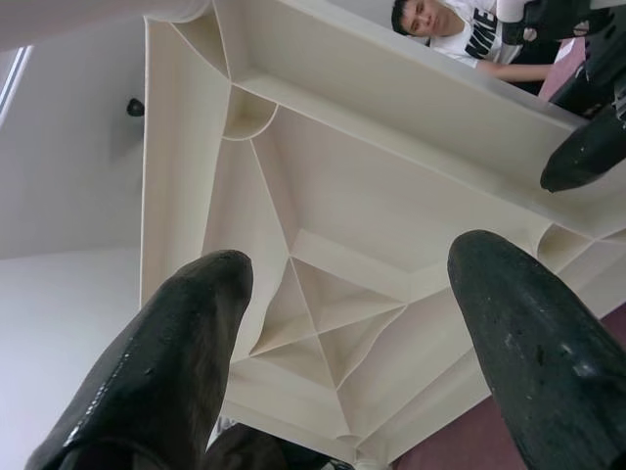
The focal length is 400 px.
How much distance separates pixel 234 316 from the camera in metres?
0.09

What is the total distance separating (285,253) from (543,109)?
176 mm

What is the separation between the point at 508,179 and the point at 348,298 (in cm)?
15.1

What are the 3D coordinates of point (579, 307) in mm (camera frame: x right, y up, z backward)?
(43, -12, -64)

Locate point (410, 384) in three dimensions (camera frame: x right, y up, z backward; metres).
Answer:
(0.082, -0.129, -0.343)

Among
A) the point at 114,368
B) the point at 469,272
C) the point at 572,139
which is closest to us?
the point at 114,368

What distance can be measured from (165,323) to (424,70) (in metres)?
0.17

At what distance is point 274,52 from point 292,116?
3.6 centimetres

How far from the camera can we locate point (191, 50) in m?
0.19

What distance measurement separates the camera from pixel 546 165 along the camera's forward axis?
19.6 centimetres

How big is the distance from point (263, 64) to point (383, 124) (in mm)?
67

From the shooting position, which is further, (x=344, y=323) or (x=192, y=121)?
(x=344, y=323)

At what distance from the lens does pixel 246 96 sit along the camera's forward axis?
0.21 metres

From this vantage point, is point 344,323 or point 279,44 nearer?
point 279,44

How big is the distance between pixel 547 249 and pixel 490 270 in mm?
164

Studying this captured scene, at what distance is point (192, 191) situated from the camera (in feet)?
0.80

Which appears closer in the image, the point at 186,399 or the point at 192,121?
the point at 186,399

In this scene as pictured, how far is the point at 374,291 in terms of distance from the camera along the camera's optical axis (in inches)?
11.80

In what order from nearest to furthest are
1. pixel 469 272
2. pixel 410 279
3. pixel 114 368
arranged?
pixel 114 368 → pixel 469 272 → pixel 410 279

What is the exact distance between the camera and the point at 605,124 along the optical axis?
0.17 metres

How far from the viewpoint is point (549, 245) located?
216 mm

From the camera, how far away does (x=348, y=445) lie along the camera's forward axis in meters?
0.44

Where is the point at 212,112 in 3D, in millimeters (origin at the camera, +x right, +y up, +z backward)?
(-53, 64, -207)
